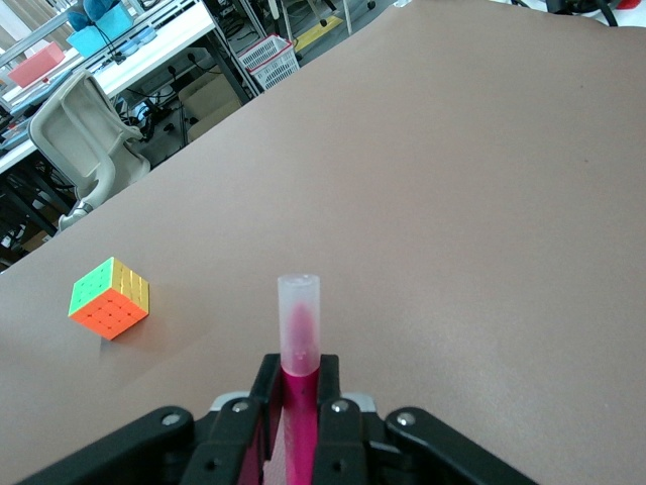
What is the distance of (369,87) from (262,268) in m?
0.33

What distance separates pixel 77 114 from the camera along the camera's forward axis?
1.34 metres

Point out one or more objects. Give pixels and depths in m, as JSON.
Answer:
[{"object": "pink marker", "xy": [301, 340], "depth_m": 0.141}]

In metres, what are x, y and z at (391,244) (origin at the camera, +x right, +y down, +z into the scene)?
(0.061, -0.003, 0.366)

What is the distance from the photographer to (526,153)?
1.183ft

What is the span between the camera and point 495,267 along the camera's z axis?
303 millimetres

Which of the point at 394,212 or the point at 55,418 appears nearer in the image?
the point at 394,212

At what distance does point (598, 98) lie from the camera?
0.36 m

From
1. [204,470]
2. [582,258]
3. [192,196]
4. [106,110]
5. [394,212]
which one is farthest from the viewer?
[106,110]

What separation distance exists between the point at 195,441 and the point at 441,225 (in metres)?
0.29

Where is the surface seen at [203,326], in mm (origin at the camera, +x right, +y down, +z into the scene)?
(-129, 84, 411)

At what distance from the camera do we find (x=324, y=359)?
0.508 feet

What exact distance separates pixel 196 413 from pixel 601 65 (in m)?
0.51

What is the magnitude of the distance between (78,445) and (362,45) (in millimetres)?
695

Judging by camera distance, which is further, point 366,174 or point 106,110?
point 106,110

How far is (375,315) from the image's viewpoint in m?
0.33

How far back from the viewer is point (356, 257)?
0.38 meters

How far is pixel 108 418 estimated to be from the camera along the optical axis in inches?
15.28
